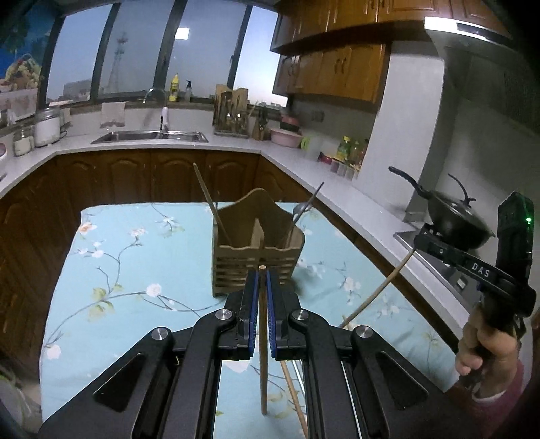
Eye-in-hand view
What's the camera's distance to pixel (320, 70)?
108.2 cm
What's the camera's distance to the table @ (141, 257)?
39.4 cm
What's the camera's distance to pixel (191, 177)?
128.3 cm
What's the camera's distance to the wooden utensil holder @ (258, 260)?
33.4 cm
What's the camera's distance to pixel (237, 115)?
149.4 cm
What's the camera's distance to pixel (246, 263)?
33.3 cm
